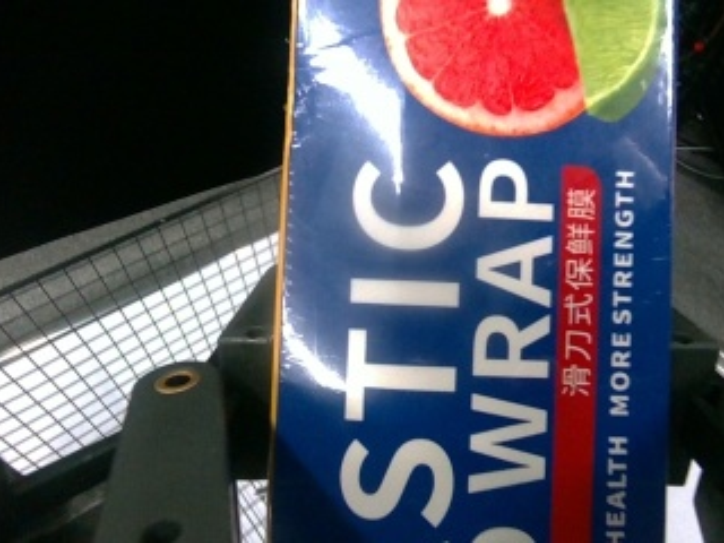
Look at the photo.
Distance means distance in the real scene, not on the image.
* **direct distance the point at column 693, row 195–the point at column 720, row 297:** 0.4 m
* **camera-nearest of the point at column 684, row 302 and the point at column 677, row 202:** the point at column 684, row 302
* **range to the point at column 693, row 195:** 1.5 m
* **the point at column 707, row 225 or the point at column 720, row 297 in front:** the point at column 720, row 297
* **farther from viewpoint the point at column 722, row 197 vs the point at column 711, row 320:** the point at column 722, row 197
